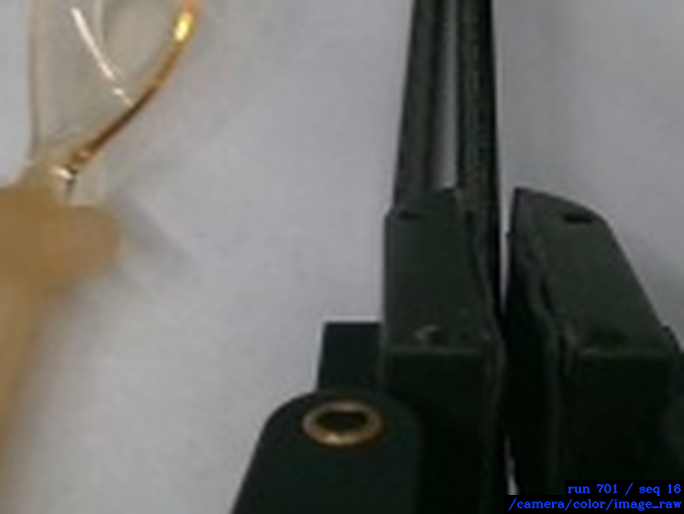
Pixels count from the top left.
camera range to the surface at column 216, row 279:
0.132 m
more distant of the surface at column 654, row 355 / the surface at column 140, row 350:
the surface at column 140, row 350
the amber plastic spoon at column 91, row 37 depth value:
0.147 m
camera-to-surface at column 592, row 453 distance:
0.072 m
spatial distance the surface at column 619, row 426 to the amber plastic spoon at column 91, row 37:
0.106 m
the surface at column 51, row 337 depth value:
0.133 m
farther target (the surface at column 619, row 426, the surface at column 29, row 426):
the surface at column 29, row 426
